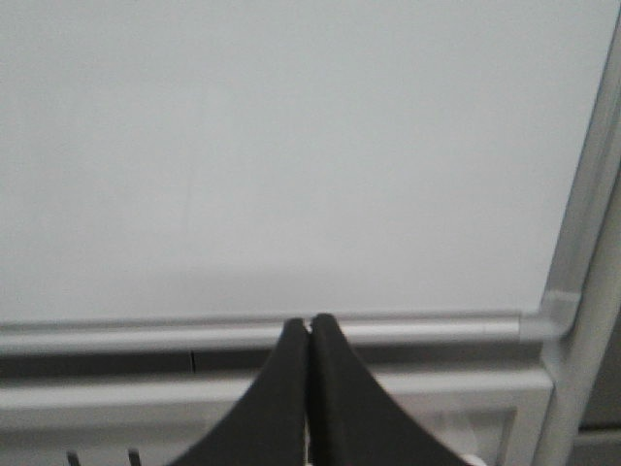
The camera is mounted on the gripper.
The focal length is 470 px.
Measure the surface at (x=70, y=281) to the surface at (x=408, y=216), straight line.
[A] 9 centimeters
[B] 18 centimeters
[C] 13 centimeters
B
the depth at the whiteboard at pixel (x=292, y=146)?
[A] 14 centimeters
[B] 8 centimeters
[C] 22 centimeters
C
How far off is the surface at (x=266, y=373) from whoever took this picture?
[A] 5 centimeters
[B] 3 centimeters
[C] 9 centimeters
C
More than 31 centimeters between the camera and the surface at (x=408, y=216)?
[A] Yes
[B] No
B
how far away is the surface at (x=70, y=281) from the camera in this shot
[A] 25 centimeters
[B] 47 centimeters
A
